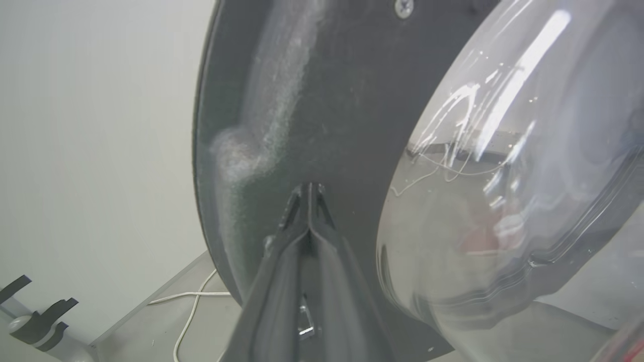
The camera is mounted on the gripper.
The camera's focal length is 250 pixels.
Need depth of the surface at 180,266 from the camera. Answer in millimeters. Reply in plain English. Roughly 622 millimeters.
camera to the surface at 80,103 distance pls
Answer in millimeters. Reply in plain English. Depth: 371 millimeters.
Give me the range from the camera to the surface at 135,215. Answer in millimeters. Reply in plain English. Roughly 476 millimeters.
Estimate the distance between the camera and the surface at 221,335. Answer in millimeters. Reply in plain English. The depth is 576 millimeters.
